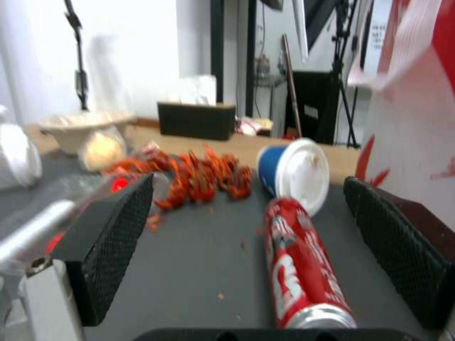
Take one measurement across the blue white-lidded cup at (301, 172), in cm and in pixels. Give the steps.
True size: about 12.7 cm
Edge pixels: (260, 150), (328, 187)
Apparent size = sqrt((328 - 260)^2 + (187 - 150)^2) = 77 px
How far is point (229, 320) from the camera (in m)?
0.211
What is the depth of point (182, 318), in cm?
21.2
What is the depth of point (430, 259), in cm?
7.0
